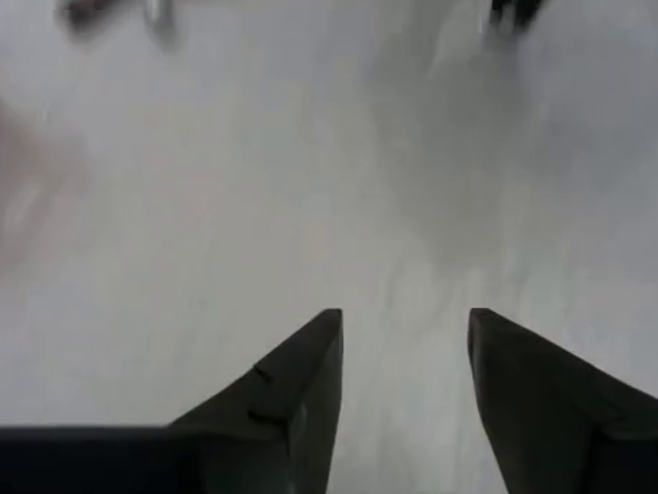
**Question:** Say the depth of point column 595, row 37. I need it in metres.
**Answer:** 0.283 metres from the camera.

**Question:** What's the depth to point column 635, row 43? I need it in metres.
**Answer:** That's 0.281 metres.

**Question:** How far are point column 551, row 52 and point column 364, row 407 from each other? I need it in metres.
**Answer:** ~0.240 metres

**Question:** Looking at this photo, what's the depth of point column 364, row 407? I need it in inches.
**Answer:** Estimated at 6.8 inches.

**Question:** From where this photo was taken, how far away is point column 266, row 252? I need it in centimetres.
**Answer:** Looks like 20.3 centimetres.

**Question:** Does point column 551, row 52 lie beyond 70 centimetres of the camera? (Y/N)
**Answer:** N

